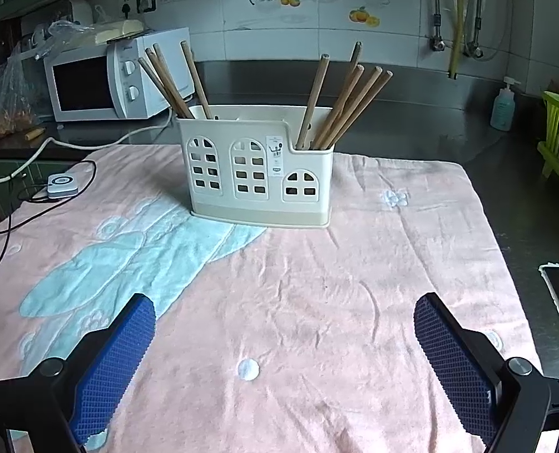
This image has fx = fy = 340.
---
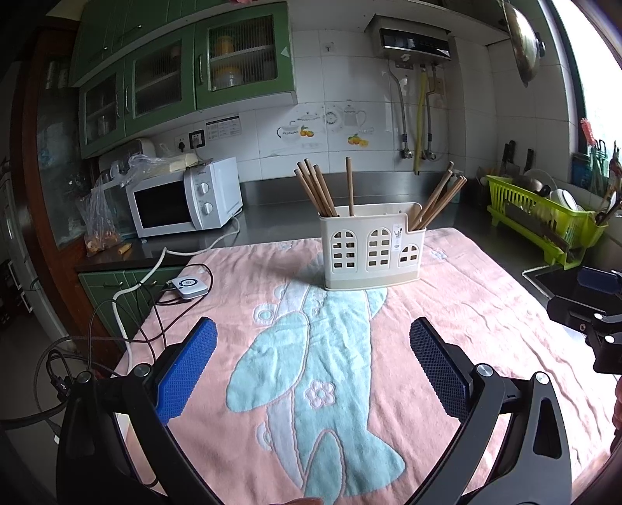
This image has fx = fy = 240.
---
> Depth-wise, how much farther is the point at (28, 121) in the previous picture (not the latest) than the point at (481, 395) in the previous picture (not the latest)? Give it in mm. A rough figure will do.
My estimate is 922 mm.
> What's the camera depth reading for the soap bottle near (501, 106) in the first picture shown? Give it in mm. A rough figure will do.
It's about 806 mm away.
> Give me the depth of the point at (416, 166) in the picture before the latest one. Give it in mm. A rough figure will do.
585 mm, roughly.
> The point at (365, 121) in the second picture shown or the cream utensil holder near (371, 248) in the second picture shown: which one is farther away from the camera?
Looks like the point at (365, 121) in the second picture shown.
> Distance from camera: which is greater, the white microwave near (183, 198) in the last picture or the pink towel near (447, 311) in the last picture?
The white microwave sits farther back.
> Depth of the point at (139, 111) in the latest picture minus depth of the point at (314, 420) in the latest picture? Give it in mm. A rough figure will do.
The gap is 438 mm.
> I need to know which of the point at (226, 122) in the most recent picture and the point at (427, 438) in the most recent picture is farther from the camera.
The point at (226, 122) in the most recent picture is the more distant one.
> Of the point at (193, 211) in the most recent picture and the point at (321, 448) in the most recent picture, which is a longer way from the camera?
It's the point at (193, 211) in the most recent picture.
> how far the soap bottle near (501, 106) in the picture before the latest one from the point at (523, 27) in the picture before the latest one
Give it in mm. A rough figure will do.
Around 284 mm, point to point.
